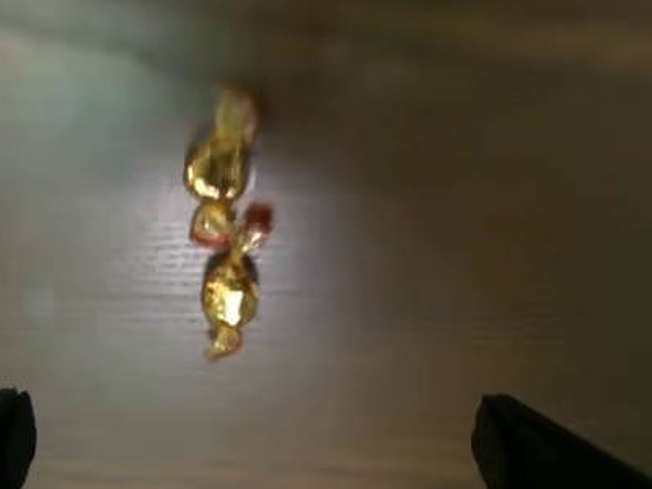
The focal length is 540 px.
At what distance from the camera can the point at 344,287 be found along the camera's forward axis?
8.29 inches

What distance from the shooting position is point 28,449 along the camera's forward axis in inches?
3.53

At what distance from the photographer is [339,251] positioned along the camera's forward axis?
0.205 meters

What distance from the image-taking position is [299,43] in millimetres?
177

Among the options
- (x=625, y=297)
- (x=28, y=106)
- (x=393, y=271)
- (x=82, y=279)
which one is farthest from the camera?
(x=625, y=297)

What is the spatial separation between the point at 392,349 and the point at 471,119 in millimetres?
95

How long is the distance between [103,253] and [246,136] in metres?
0.069

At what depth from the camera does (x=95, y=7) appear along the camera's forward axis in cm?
16.2

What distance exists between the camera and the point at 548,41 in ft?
0.628

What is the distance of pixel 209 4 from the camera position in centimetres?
16.8

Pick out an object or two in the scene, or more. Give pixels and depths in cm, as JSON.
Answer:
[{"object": "gold candies", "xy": [222, 243], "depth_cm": 19.0}]

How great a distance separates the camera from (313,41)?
0.583 feet

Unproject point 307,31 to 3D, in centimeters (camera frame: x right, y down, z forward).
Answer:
(-0.7, -7.1, 17.6)

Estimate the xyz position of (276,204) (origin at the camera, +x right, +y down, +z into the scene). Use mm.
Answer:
(-19, -15, 194)

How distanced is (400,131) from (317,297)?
0.070 metres

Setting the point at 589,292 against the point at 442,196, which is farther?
the point at 589,292

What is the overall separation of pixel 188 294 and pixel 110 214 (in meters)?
0.042
